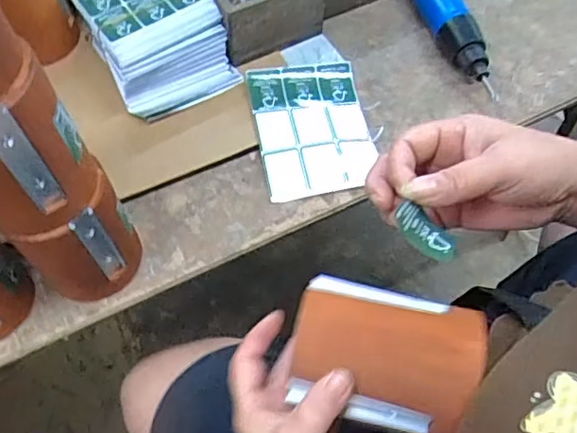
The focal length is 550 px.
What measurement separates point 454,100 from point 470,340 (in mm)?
309

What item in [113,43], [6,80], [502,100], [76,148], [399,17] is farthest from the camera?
[399,17]

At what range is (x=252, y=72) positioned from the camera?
1.694ft

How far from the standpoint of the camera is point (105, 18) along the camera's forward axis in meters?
0.502

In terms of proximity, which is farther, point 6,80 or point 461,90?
point 461,90

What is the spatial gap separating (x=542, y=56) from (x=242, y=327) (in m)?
0.761

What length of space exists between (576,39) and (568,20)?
0.029 m

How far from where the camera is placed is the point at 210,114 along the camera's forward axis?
521 mm

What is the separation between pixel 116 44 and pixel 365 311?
1.070ft

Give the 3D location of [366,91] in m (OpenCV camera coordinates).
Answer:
(0.074, -0.120, 0.543)

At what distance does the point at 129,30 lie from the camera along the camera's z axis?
496 millimetres

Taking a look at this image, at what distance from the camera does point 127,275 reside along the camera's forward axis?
43.3 centimetres

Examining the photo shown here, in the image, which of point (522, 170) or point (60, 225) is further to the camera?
point (60, 225)

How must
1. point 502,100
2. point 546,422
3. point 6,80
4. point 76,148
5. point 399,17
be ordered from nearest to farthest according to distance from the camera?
point 546,422 → point 6,80 → point 76,148 → point 502,100 → point 399,17

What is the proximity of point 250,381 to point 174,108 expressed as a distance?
0.924 feet

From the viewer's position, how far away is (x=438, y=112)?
535 millimetres

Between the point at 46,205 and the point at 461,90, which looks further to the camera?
the point at 461,90

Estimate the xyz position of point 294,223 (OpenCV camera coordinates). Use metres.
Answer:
(0.004, 0.007, 0.471)

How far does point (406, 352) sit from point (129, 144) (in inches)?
12.50

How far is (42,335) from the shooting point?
0.418 m

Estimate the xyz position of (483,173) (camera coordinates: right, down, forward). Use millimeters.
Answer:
(102, -22, 299)

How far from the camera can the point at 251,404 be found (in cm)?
33.8

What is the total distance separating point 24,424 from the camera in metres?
1.004
